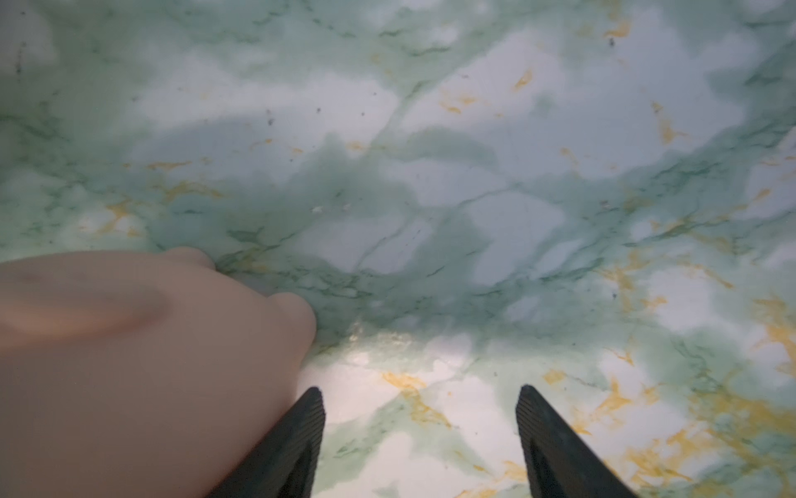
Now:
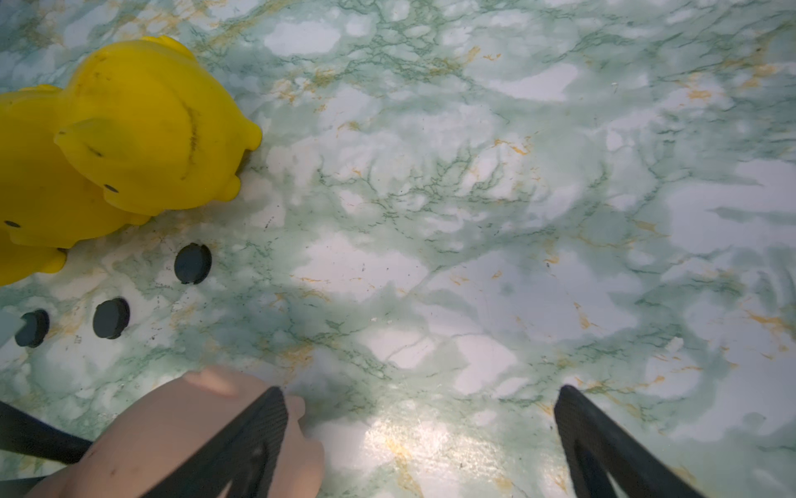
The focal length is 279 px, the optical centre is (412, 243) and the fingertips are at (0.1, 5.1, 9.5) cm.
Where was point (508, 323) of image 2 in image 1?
[548, 161]
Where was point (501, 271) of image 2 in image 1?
[532, 71]
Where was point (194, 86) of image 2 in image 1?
out of view
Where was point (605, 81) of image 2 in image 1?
out of view
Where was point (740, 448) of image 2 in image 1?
out of view
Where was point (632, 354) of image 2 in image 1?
[731, 167]
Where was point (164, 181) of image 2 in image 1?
out of view
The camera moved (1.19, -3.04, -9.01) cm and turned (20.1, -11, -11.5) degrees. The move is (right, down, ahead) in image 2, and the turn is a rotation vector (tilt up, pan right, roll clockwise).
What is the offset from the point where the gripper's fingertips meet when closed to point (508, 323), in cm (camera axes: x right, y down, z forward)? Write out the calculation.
Match in image 1: (548, 161)
Lens distortion: small
With the camera's turn undone = (548, 161) rotated by (-20.1, 11, 11.5) degrees = (623, 294)
Shift in x = 623 - 508 = 115 px
Pixels from centre = 623 - 412 = 211 px
Depth = (focal length * move right - pixels from centre * move ahead) / shift = (279 * 1.19 - 211 * (-9.01)) / 115 = (332.01 - (-1901.11)) / 115 = 2233.12 / 115 = 19.4 cm
Right of the camera ≈ 6.6 cm
Down from the camera ≈ 5.2 cm
Offset = (right, down, depth) - fingertips = (6.6, 5.2, 19.4) - (0.1, 5.1, 9.5) = (6.5, 0.1, 9.9) cm
Would closing now pinch that exact spot? no
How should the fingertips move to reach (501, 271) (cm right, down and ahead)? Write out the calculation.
Match in image 1: (532, 71)
Lens distortion: small
With the camera's turn undone = (532, 71) rotated by (-20.1, 11, 11.5) degrees = (604, 205)
Shift in x = 604 - 501 = 103 px
Pixels from centre = 604 - 412 = 192 px
Depth = (focal length * move right - pixels from centre * move ahead) / shift = (279 * 1.19 - 192 * (-9.01)) / 103 = (332.01 - (-1729.92)) / 103 = 2061.93 / 103 = 20.0 cm
Right of the camera = (x - centre x) * depth / focal length = (501 - 412) * 20.0 / 279 = 6.4 cm
Down from the camera = (y - centre y) * depth / focal length = (271 - 243) * 20.0 / 279 = 2.0 cm
Offset = (right, down, depth) - fingertips = (6.4, 2.0, 20.0) - (0.1, 5.1, 9.5) = (6.3, -3.1, 10.5) cm
Would closing now pinch that exact spot? no
